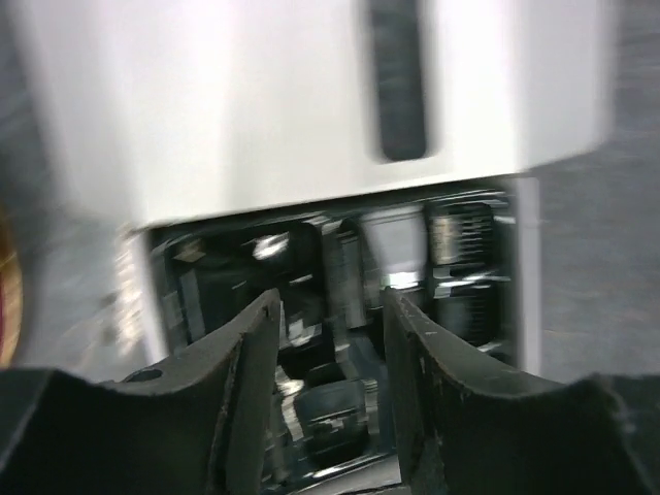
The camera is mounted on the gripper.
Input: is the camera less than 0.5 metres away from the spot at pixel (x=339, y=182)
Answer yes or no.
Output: Yes
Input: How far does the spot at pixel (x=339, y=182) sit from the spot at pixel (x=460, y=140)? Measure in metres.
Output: 0.090 metres
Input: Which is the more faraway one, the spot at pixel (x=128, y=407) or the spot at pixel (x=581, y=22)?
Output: The spot at pixel (x=581, y=22)
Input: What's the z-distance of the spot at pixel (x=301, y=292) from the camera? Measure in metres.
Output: 0.270 metres
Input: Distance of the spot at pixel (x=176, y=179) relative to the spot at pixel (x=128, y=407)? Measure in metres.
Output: 0.198 metres
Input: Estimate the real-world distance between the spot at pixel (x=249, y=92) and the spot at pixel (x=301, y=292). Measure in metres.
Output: 0.128 metres
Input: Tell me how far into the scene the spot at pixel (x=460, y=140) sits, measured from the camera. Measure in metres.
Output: 0.272 metres
